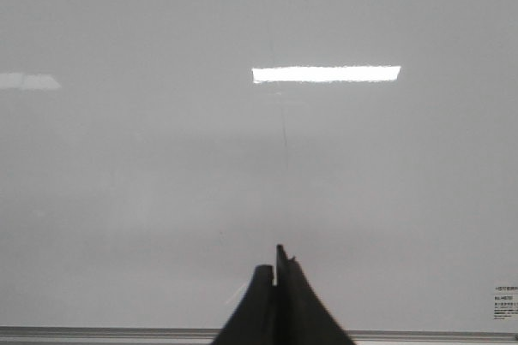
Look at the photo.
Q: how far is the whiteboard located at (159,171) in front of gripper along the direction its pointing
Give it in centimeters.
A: Close to 20.3 centimeters.
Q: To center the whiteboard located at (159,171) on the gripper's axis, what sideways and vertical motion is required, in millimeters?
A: It's 87 millimeters left and 33 millimeters down.
